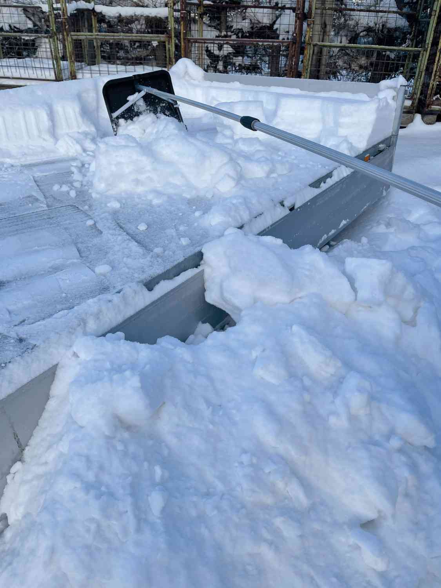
How far does the snow shovel at (137, 100) lie from the point of view of this shot, in centimeters? Roughly 326 cm.
How distant is the metal pipe at (365, 46) from the snow shovel at (137, 100), in centimeters? Somewhere around 243 cm.
In terms of distance to the camera, which is greater: point (280, 428) or the metal pipe at (365, 46)? The metal pipe at (365, 46) is deeper.
Tell me: point (24, 277) or point (138, 458), which is nearer the camera? Point (138, 458), I think.
Say the depth of point (275, 438). [centimeters] It's 202 cm away.
